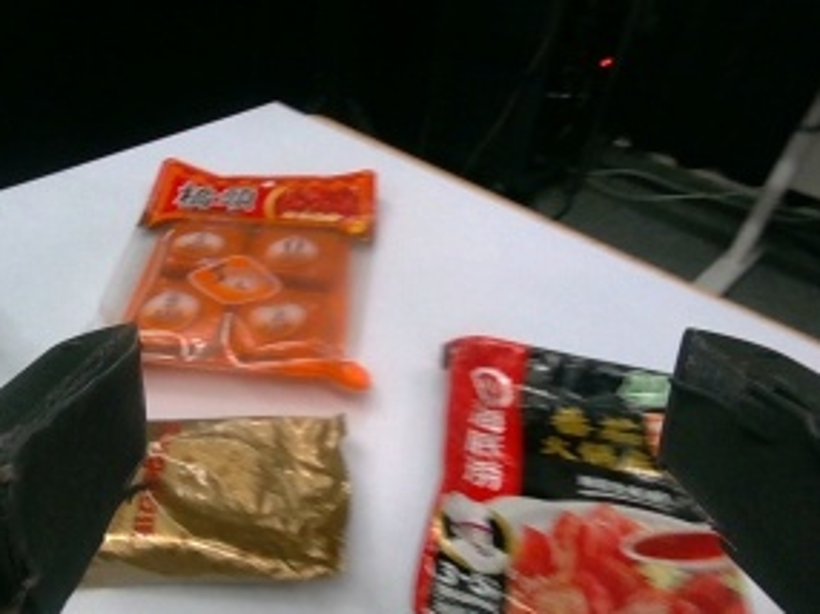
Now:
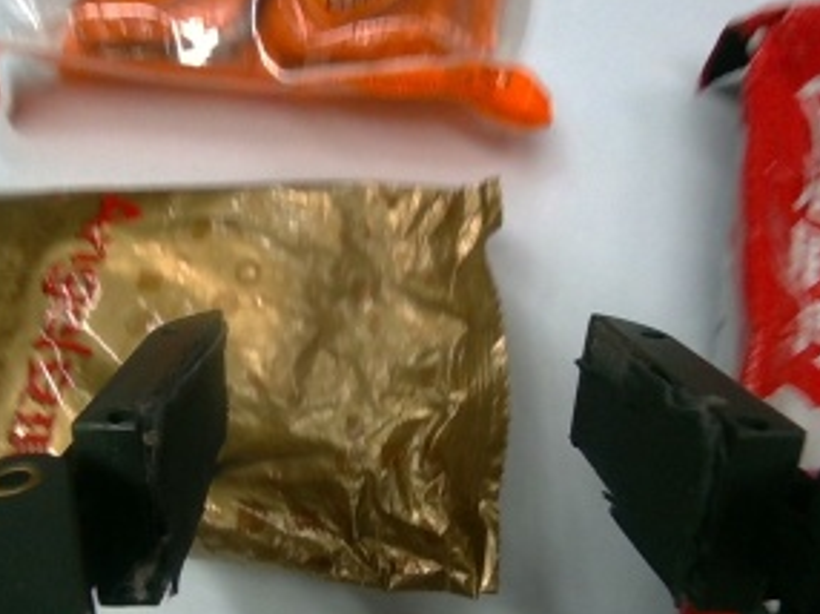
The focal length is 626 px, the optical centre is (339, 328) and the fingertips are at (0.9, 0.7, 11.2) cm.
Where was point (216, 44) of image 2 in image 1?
[204, 349]
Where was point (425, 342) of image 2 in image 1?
[314, 486]
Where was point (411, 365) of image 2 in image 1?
[309, 496]
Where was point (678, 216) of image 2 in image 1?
[432, 428]
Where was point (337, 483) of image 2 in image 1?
[278, 543]
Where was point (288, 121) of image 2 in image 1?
[243, 387]
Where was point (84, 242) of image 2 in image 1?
[156, 444]
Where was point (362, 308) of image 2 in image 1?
[285, 472]
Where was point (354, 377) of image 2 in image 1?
[283, 501]
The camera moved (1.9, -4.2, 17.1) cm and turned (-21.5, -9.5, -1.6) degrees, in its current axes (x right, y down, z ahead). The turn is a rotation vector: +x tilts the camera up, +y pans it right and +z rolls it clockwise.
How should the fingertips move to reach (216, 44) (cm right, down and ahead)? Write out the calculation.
Same point in image 1: (204, 349)
Lens distortion: small
Corrected for the turn = (204, 349) rotated by (21.5, 9.5, 1.6) degrees = (309, 105)
Parallax in x = 309 - 216 = 93 px
Pixels from centre = 309 - 339 = -30 px
Depth = (focal length · move right - pixels from centre · move ahead) / parallax = (626 · 1.9 - (-30) · 17.1) / 93 = (1189.4 - (-513)) / 93 = 1702.4 / 93 = 18.3 cm
Right of the camera = (x - centre x) · depth / focal length = (216 - 339) · 18.3 / 626 = -3.6 cm
Down from the camera = (y - centre y) · depth / focal length = (44 - 328) · 18.3 / 626 = -8.3 cm
From the fingertips = (right, down, depth) - fingertips = (-3.6, -8.3, 18.3) - (0.9, 0.7, 11.2) = (-4.5, -9.0, 7.1) cm
Between the fingers? no
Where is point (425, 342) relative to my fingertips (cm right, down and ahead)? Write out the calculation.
Same point in image 1: (314, 486)
Lens distortion: small
Corrected for the turn = (314, 486) rotated by (21.5, 9.5, 1.6) degrees = (418, 248)
Parallax in y = 248 - 342 = -94 px
Pixels from centre = 248 - 328 = -80 px
Depth = (focal length · move down - pixels from centre · move ahead) / parallax = (626 · (-4.2) - (-80) · 17.1) / (-94) = (-2629.2 - (-1368)) / (-94) = -1261.2 / (-94) = 13.4 cm
Right of the camera = (x - centre x) · depth / focal length = (425 - 339) · 13.4 / 626 = 1.8 cm
Down from the camera = (y - centre y) · depth / focal length = (342 - 328) · 13.4 / 626 = 0.3 cm
From the fingertips = (right, down, depth) - fingertips = (1.8, 0.3, 13.4) - (0.9, 0.7, 11.2) = (0.9, -0.4, 2.2) cm
Between the fingers? no
